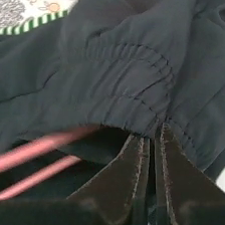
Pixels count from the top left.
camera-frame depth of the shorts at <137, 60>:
16 centimetres
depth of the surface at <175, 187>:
9 centimetres
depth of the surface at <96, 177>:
10 centimetres
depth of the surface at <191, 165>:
10 centimetres
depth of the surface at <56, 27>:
35 centimetres
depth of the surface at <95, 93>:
16 centimetres
